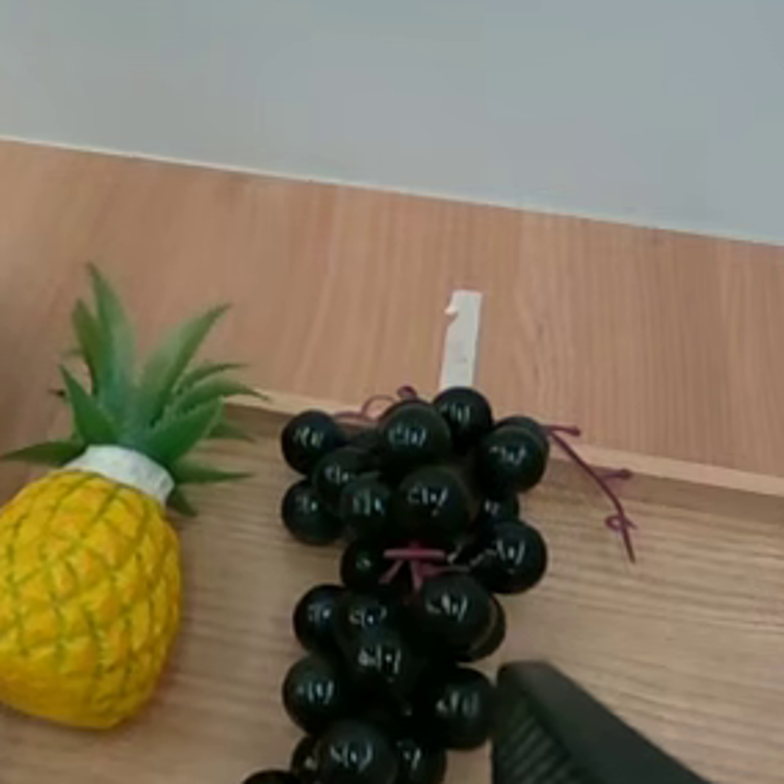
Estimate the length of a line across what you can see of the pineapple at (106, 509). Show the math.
Real span ≈ 12.6 cm
Endpoints: (24, 711), (182, 323)
Span in the image = √((182 - 24)² + (711 - 323)²) = 419 px
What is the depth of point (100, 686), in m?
0.270
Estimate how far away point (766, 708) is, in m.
0.314
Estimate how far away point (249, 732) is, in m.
0.303
